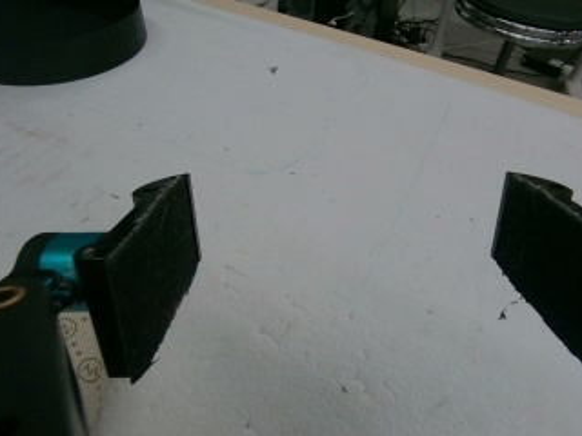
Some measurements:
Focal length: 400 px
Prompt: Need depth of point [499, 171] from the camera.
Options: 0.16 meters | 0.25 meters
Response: 0.25 meters

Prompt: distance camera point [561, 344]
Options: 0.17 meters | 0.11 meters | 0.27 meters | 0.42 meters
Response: 0.17 meters

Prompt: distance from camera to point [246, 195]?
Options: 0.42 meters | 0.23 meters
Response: 0.23 meters

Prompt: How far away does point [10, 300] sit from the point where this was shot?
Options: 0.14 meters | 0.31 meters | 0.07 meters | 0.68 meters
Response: 0.07 meters

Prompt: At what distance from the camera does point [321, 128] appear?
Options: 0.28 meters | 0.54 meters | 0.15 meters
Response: 0.28 meters

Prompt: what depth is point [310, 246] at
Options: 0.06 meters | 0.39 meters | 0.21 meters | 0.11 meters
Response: 0.21 meters

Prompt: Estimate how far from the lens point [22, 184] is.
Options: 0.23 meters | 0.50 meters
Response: 0.23 meters

